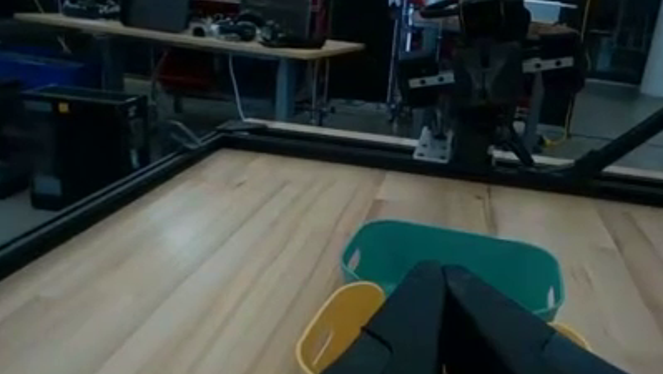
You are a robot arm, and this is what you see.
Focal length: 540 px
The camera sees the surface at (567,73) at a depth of 52.2 centimeters.
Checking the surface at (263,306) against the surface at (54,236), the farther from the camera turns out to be the surface at (54,236).
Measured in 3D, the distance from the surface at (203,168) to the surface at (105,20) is 279.4 centimeters.
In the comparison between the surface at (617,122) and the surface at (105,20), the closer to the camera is the surface at (105,20).
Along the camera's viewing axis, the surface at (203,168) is 71.3 centimeters out.
